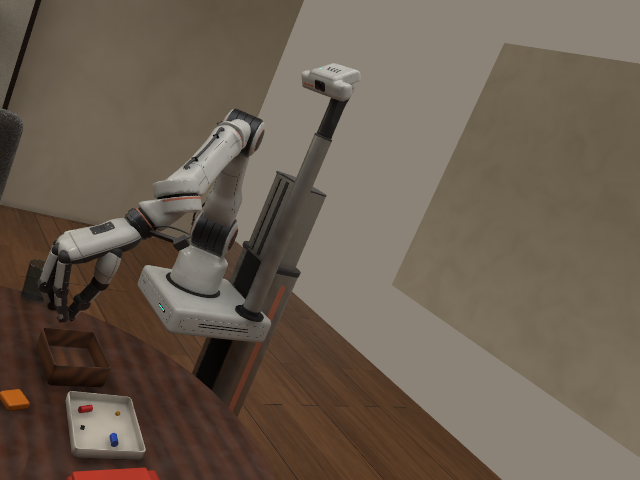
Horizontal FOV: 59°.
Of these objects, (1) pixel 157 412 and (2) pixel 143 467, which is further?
(1) pixel 157 412

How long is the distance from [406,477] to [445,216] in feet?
14.16

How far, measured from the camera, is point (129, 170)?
464.6 cm

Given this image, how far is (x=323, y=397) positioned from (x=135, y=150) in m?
2.56

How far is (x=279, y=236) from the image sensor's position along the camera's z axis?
160.7cm

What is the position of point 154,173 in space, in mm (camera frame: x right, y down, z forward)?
(-1388, -558, 4771)

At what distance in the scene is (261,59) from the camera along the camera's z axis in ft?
16.07

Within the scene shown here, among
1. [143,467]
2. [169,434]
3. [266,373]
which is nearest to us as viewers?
[143,467]

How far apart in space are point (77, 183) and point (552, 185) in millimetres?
4521

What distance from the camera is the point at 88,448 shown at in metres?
1.02

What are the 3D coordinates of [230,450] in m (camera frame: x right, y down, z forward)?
(-0.192, 0.452, 1.222)

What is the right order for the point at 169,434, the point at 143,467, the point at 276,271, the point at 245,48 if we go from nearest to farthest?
the point at 143,467
the point at 169,434
the point at 276,271
the point at 245,48

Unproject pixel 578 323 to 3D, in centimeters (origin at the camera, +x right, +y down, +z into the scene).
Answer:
(244.4, 78.9, 537.7)

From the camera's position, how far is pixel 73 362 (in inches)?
50.70

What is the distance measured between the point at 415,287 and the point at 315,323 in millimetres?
2631

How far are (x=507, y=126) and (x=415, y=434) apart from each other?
163.79 inches

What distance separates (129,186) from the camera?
15.412 feet

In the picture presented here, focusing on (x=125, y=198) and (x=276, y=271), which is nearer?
(x=276, y=271)

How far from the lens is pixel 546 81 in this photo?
6.16m

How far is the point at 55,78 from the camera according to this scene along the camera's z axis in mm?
4096

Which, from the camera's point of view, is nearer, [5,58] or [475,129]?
[5,58]

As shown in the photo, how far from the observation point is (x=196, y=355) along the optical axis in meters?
3.23

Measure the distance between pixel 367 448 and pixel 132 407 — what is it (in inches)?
82.55
